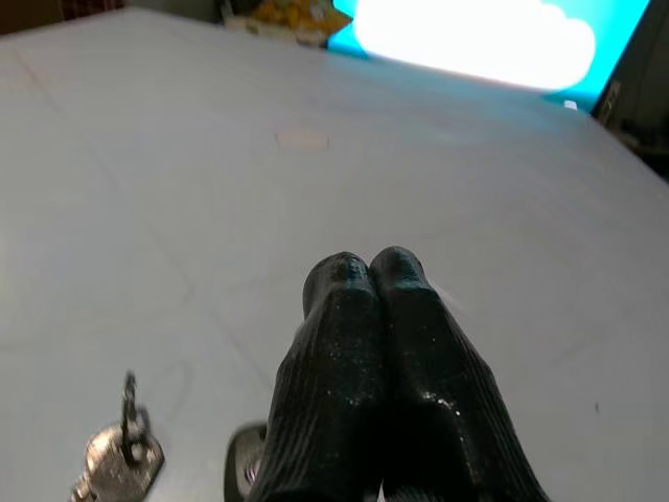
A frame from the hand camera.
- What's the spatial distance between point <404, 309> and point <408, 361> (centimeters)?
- about 1.1 centimeters
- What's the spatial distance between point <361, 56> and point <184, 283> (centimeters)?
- about 76.9 centimeters
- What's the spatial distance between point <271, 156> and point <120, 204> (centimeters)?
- about 12.7 centimeters
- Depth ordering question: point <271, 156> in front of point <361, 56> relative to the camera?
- yes
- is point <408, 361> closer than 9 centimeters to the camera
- yes
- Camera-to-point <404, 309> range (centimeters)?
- about 7.1 centimeters
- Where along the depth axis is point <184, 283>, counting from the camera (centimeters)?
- about 21.7 centimeters
